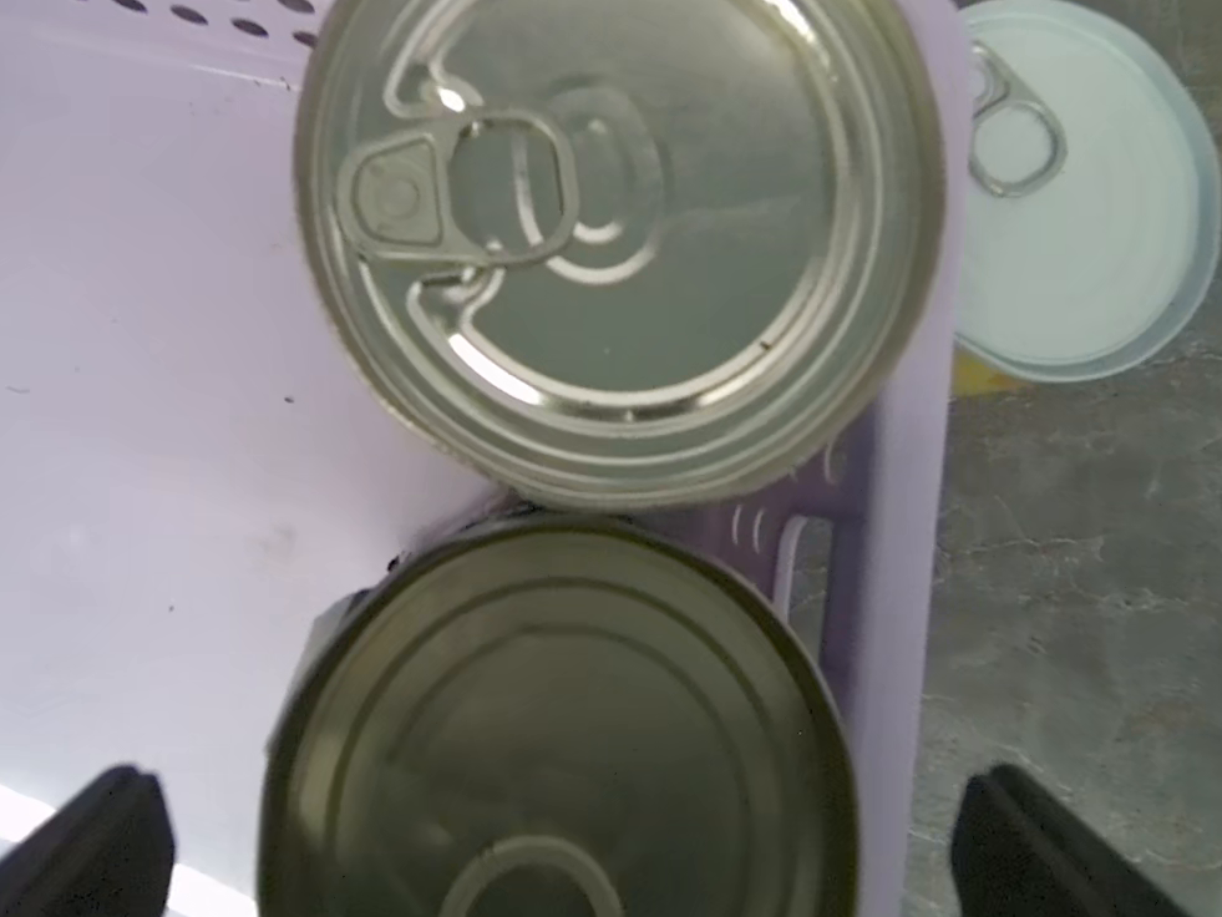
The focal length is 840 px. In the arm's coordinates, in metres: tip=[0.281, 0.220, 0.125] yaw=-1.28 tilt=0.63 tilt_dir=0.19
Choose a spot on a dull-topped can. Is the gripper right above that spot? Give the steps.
Dull-topped can: pixel (561, 814)
Going straight down, the gripper lands at: (553, 804)
Offset right in the image ≈ 0.001 m
Offset up in the image ≈ -0.001 m
Image right, in the arm's axes = (cos(yaw), sin(yaw)) = (cos(-1.28), sin(-1.28)) = (0.287, -0.958)
Image up, in the arm's axes = (-sin(yaw), cos(yaw)) = (0.958, 0.287)
Move = offset right × image right + offset up × image up = 0.001 × (0.287, -0.958) + (-0.001) × (0.958, 0.287) = (-0.001, -0.001) m
Target = tip + move = (0.281, 0.220) + (-0.001, -0.001) = (0.280, 0.219) m
Length of the move = √((-0.001)² + (-0.001)²) = 0.001 m
Lined up (within 0.02 m)? 0.001 < 0.02, so yes
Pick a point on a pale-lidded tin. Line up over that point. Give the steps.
Pale-lidded tin: pixel (627, 170)
Going straight down, the gripper lands at: (553, 804)
Offset right in the image ≈ 0.008 m
Offset up in the image ≈ 0.074 m
Image right, in the arm's axes = (cos(yaw), sin(yaw)) = (cos(-1.28), sin(-1.28)) = (0.287, -0.958)
Image up, in the arm's axes = (-sin(yaw), cos(yaw)) = (0.958, 0.287)
Move = offset right × image right + offset up × image up = 0.008 × (0.287, -0.958) + 0.074 × (0.958, 0.287) = (0.073, 0.014) m
Target = tip + move = (0.281, 0.220) + (0.073, 0.014) = (0.354, 0.234) m
Length of the move = √(0.073² + 0.014²) = 0.074 m
Lined up before moving (within 0.02 m)? 0.074 ≥ 0.02, so no
